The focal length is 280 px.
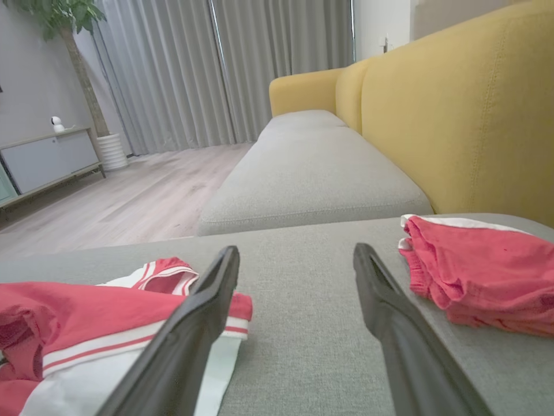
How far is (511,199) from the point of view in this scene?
50.5 cm

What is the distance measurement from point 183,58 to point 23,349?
3927mm

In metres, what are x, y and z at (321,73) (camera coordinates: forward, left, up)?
(2.689, -0.415, 1.238)

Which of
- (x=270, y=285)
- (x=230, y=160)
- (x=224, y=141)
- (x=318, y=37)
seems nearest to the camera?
(x=270, y=285)

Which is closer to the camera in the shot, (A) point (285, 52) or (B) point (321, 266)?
(B) point (321, 266)

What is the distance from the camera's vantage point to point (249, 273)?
0.341 meters

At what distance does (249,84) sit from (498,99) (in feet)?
11.394

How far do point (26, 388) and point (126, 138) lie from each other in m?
4.317

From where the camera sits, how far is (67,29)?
285.3cm

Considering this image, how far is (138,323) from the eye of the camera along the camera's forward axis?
23.6cm

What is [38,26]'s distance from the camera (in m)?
2.713

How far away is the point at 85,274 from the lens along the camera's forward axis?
1.341 feet

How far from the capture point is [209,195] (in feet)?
6.384

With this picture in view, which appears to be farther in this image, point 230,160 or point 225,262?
point 230,160

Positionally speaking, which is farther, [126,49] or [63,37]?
[126,49]

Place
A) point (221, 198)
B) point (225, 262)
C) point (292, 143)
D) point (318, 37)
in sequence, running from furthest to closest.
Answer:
point (318, 37), point (292, 143), point (221, 198), point (225, 262)

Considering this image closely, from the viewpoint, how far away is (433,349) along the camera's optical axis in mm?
62

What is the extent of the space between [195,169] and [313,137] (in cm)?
172.7

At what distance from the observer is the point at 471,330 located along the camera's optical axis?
22.3 centimetres

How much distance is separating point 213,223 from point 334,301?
428mm

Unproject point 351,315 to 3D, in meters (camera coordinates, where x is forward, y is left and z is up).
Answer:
(0.256, -0.070, -0.101)

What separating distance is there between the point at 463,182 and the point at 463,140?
0.081 metres

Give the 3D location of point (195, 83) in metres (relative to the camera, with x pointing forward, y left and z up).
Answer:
(3.649, 0.989, 1.519)
